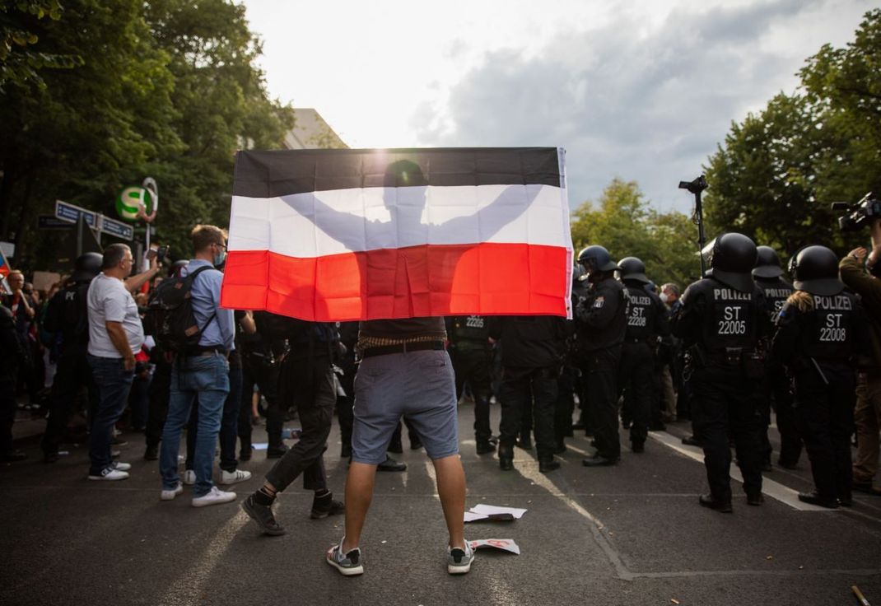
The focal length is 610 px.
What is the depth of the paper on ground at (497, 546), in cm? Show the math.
Endpoints: (467, 543), (519, 547)
Actual size ≈ 32.2 cm
Apparent size = sqrt((519 - 467)^2 + (547 - 543)^2) = 52 px
Depth = focal length * actual size / apparent size = 610 * 32.2 / 52 = 377.7 cm
